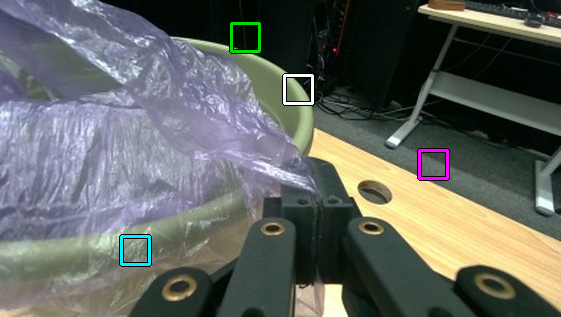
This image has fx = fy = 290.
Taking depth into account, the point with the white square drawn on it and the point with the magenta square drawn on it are 166 cm apart.
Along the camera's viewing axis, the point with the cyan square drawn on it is 8 cm out.
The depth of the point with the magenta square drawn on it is 161 cm.
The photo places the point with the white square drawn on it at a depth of 19 cm.
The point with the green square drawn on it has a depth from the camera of 157 cm.
